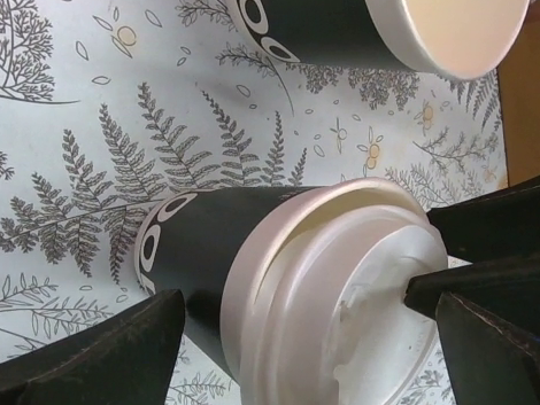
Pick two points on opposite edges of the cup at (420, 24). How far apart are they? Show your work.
Physical span ≈ 12.1 cm
Edge pixels: (236, 24), (521, 24)
Apparent span = 521 - 236 = 285 px
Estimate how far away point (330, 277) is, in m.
0.124
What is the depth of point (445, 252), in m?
0.162
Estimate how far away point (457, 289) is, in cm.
14.4
